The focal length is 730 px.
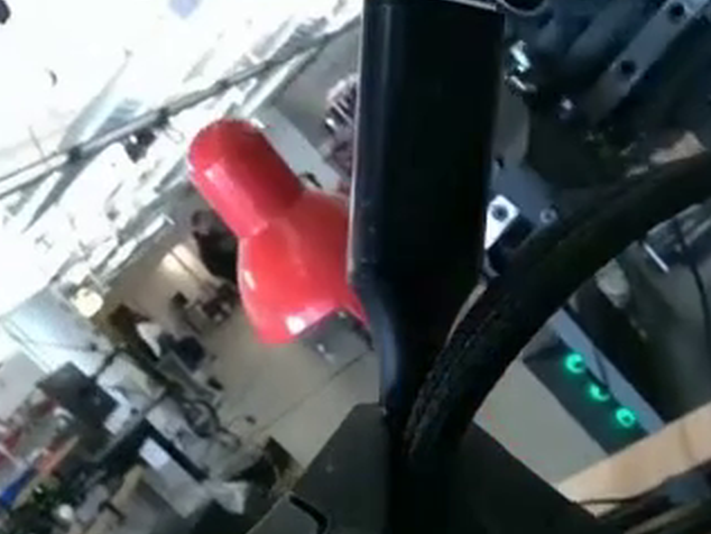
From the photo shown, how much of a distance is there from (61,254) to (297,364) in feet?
6.205

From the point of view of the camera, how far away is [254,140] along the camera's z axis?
18.19 inches

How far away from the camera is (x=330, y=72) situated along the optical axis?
555.5 cm

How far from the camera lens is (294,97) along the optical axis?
217.98 inches

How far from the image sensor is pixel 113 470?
13.147 feet

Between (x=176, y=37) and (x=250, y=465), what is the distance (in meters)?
2.916

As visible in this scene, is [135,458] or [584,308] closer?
[584,308]

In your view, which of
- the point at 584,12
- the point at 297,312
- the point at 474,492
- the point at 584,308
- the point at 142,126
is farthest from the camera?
the point at 142,126

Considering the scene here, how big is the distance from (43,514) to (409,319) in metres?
4.224

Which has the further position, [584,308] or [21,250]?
[21,250]

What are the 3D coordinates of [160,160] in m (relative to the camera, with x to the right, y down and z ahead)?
(-1.425, -0.769, 5.364)

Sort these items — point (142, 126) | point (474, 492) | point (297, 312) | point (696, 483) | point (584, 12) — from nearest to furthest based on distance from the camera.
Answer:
point (474, 492) < point (584, 12) < point (297, 312) < point (696, 483) < point (142, 126)

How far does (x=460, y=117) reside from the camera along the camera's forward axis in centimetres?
9.4

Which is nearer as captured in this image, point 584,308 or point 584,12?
point 584,12

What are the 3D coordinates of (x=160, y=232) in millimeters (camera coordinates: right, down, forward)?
(-1415, -245, 5288)

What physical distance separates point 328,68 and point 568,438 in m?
3.749

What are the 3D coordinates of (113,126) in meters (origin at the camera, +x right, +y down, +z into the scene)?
(-1.684, -0.966, 5.115)

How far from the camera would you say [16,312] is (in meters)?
4.797

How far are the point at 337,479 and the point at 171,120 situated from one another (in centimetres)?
554.0

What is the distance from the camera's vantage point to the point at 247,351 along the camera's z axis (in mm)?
5487

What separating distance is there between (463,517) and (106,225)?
5.469m

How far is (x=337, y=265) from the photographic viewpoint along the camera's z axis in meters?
0.450

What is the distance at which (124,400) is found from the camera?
14.827 feet
